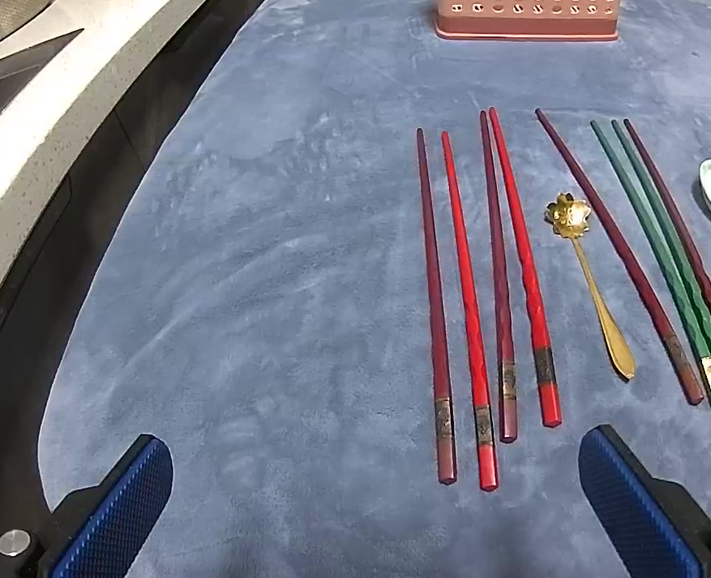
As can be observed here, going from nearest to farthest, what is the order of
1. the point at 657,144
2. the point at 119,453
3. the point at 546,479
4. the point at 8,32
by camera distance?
the point at 546,479
the point at 119,453
the point at 657,144
the point at 8,32

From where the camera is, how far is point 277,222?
0.310m

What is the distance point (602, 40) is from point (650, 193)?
0.731 ft

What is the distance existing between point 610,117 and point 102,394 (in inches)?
15.73

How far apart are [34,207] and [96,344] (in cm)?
12.5

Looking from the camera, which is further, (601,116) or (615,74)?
(615,74)

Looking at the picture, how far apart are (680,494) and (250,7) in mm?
833

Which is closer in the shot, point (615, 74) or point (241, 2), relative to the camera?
point (615, 74)

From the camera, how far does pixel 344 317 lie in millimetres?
264

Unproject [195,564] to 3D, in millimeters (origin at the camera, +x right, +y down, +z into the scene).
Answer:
(-76, 130, 201)

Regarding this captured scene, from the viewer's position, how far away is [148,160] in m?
0.486

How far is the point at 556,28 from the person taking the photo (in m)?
0.398

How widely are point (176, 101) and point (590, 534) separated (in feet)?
1.858

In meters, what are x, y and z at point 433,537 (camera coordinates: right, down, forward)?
(0.033, 0.107, 0.193)

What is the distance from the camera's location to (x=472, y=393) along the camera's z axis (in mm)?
227

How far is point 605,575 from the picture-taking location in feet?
0.552

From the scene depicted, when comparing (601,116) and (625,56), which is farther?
(625,56)

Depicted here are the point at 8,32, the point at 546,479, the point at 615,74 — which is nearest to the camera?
the point at 546,479

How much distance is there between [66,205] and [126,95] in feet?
0.505

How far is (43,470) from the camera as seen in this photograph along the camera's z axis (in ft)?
0.780

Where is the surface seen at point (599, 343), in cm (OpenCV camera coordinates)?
(12.4, 2.8, 23.2)

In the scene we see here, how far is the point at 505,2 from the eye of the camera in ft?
1.258

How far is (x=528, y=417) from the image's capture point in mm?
218
